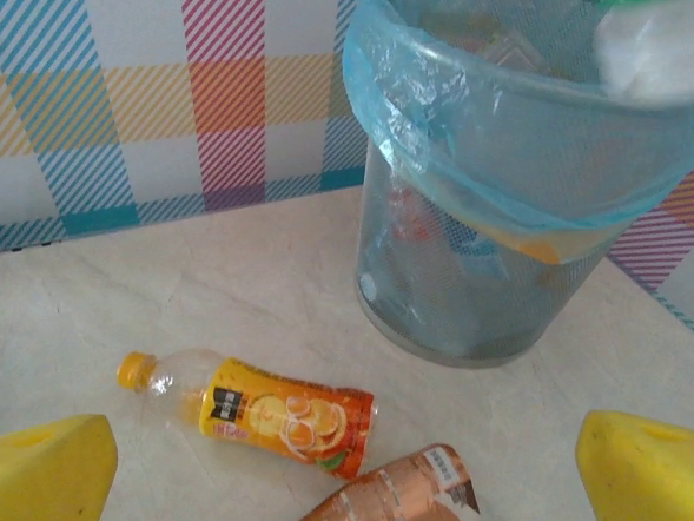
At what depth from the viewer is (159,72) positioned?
0.495 meters

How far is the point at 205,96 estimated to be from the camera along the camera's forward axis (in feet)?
1.758

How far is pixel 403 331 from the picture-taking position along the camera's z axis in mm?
441

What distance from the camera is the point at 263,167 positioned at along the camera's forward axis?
639 millimetres

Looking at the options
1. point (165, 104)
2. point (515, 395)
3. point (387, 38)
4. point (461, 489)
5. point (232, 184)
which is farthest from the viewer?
point (232, 184)

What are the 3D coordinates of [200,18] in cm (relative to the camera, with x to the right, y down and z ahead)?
(-15.2, -25.2, 47.7)

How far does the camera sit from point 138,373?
0.359m

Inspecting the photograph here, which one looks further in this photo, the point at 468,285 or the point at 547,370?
the point at 547,370

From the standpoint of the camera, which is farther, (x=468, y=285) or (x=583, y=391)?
(x=583, y=391)

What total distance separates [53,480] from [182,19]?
0.502 metres

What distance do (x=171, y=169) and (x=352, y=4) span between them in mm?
296

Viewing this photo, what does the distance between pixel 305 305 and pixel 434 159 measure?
0.244 meters

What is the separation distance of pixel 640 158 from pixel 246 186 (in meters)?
0.493

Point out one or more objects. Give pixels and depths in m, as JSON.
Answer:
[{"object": "brown bottle", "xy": [379, 510], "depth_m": 0.296}]

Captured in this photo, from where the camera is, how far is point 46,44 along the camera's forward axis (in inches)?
17.08

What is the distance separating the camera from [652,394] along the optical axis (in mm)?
454

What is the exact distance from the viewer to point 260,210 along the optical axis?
58.8cm

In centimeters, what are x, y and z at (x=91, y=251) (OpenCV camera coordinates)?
(-28.2, -1.0, 50.3)
